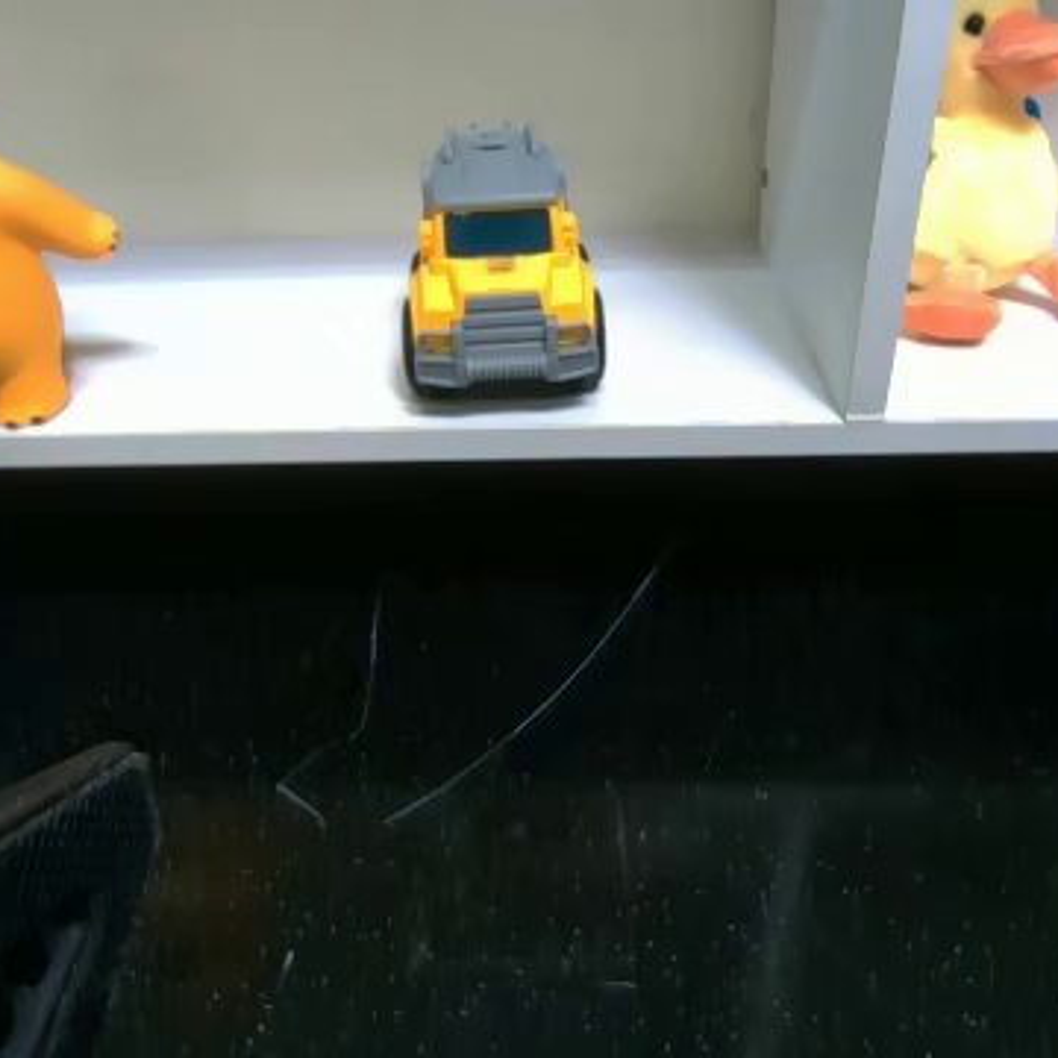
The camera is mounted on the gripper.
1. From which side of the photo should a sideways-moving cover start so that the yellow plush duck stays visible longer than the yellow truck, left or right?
Left.
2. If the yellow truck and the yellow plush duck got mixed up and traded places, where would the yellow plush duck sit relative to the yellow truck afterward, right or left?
Left.
